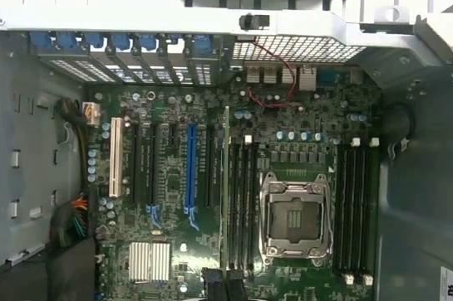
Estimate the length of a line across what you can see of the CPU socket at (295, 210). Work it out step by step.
Real size ≈ 8.3 cm
Opposite edges: (295, 182), (295, 257)
Apparent size = 257 − 182 = 75 px
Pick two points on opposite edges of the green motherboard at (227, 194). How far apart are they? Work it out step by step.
Real size ≈ 30.9 cm
Opposite edges: (98, 193), (377, 197)
Apparent size = √((377 − 98)² + (197 − 193)²) = 279 px
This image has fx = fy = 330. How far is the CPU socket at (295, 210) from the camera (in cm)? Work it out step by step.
Distance from the camera = focal length × real size / apparent size = 330 × 8.3 / 75 = 36.5 cm
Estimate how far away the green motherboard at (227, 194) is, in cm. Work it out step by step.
Distance from the camera = focal length × real size / apparent size = 330 × 30.9 / 279 = 36.5 cm
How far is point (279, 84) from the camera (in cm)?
35.6
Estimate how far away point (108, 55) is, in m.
0.256
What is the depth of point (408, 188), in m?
0.306
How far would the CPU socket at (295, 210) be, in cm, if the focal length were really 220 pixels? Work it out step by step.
Distance from the camera = focal length × real size / apparent size = 220 × 8.3 / 75 = 24.3 cm
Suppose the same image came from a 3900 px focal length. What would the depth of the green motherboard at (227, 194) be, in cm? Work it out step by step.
Distance from the camera = focal length × real size / apparent size = 3900 × 30.9 / 279 = 431.9 cm
